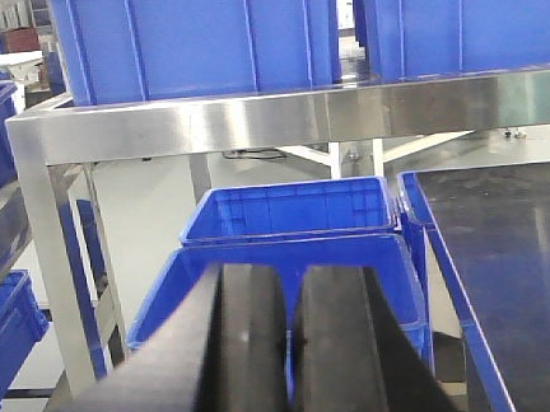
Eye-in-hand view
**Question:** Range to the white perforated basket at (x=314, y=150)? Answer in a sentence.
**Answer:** I can't spot any white perforated basket.

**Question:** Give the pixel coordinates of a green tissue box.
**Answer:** I can't see the green tissue box here.

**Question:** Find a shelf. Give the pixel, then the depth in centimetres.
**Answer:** (x=321, y=116), 68.2 centimeters

